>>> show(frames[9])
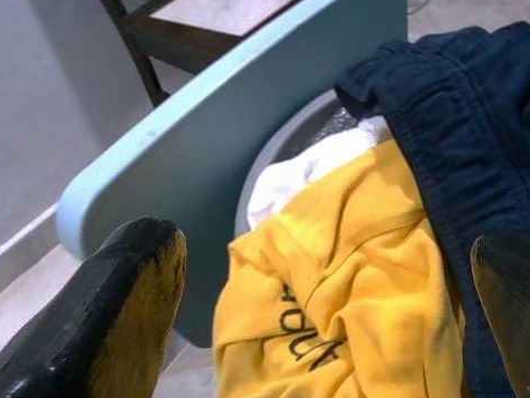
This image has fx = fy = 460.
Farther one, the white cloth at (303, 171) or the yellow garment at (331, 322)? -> white cloth
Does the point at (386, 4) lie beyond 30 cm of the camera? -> yes
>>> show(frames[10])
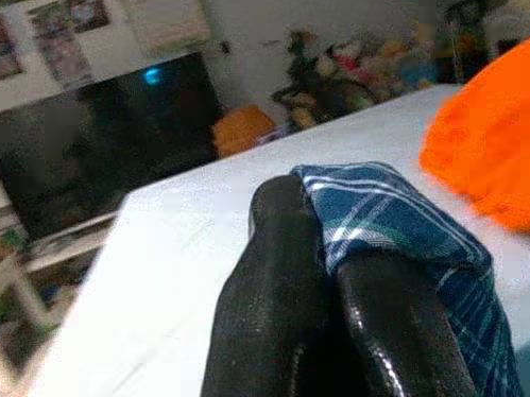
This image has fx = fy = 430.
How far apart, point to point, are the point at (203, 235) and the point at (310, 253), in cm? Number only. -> 55.0
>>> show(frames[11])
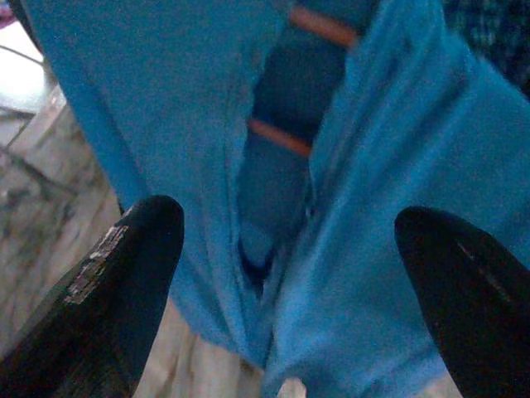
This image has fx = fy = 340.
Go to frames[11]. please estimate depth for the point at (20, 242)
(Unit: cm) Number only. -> 86.0
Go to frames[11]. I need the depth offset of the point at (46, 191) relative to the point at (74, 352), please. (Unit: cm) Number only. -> 83.3
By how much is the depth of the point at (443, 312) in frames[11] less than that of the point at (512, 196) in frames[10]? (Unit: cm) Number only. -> 29.0
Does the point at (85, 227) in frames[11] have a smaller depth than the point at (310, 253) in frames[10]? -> no
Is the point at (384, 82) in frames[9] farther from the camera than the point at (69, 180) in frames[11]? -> no
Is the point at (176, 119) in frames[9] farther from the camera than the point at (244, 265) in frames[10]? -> yes
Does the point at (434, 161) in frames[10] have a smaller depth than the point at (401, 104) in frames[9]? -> no
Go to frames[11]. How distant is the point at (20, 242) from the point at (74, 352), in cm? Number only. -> 101.1
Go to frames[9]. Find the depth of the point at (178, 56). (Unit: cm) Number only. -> 91.1
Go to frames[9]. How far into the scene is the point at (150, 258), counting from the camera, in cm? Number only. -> 8.2
